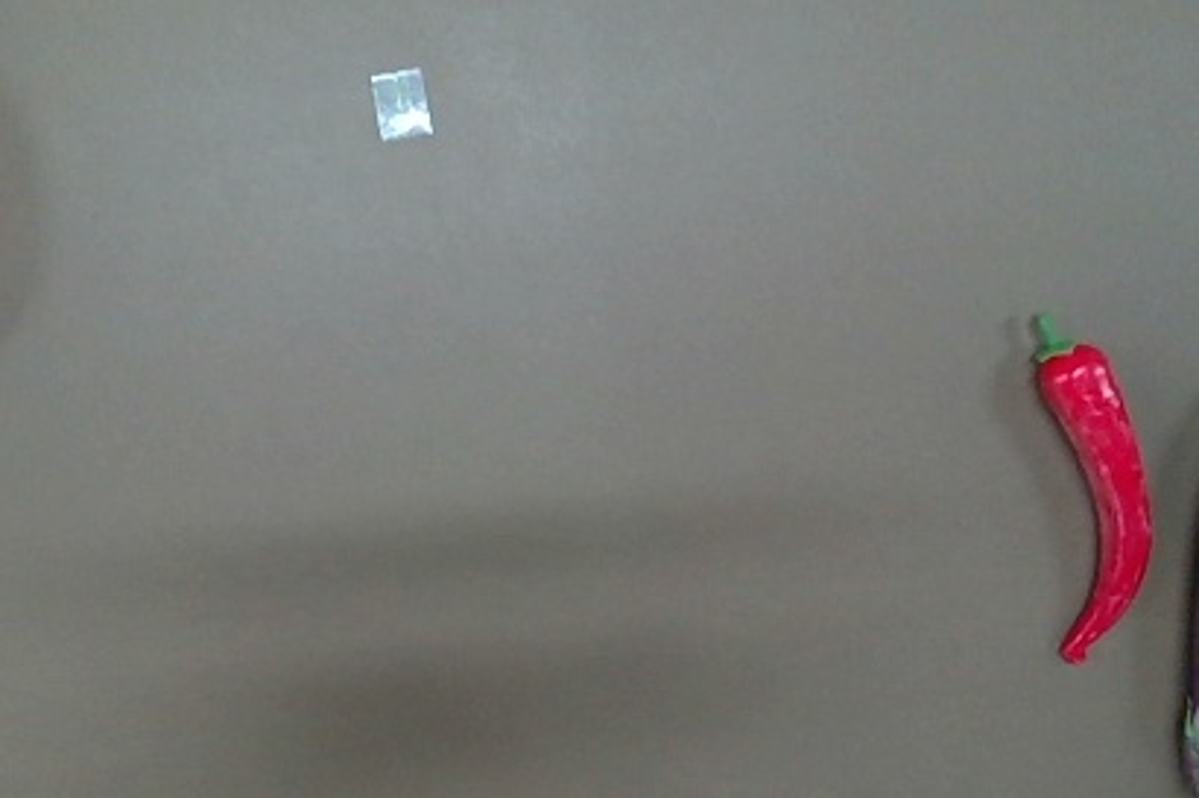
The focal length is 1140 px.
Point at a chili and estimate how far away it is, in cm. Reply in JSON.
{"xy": [1083, 396], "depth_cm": 53.0}
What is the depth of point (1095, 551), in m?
0.566
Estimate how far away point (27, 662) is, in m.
0.576
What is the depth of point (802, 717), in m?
0.580
